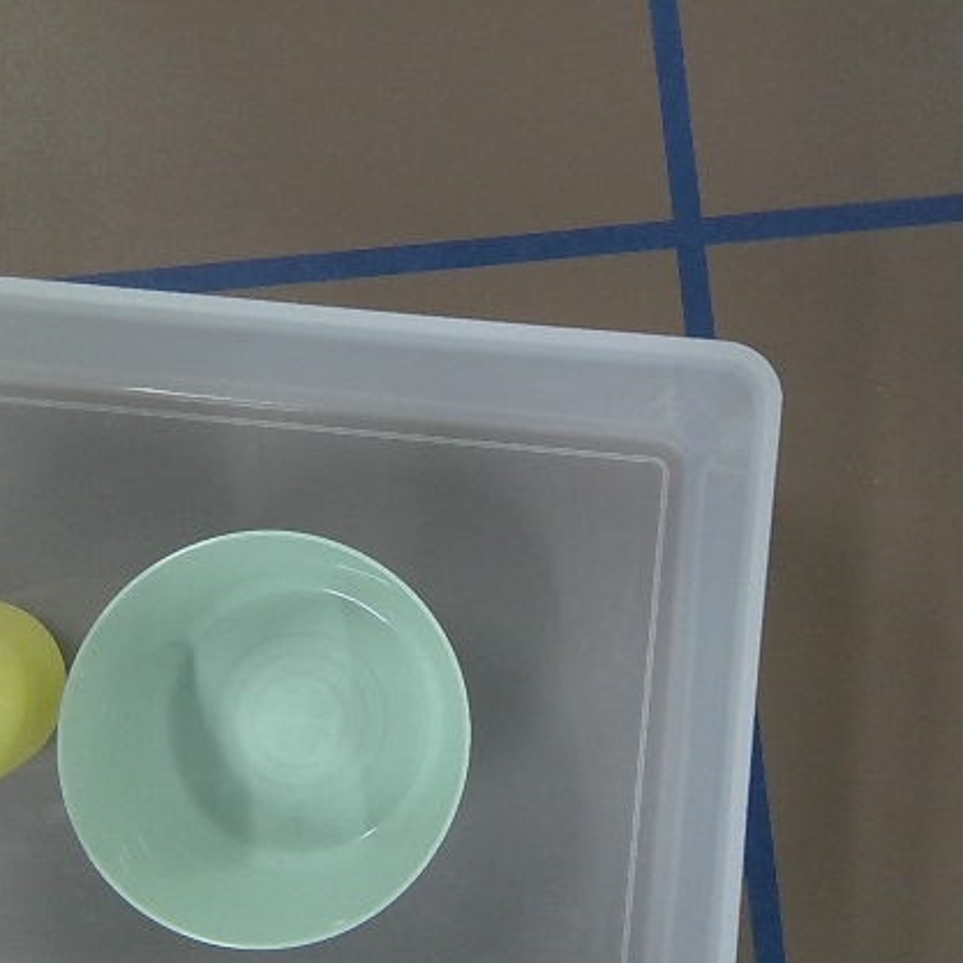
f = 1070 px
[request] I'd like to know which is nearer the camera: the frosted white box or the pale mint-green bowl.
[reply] frosted white box
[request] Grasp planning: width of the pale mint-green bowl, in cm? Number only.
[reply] 12.0
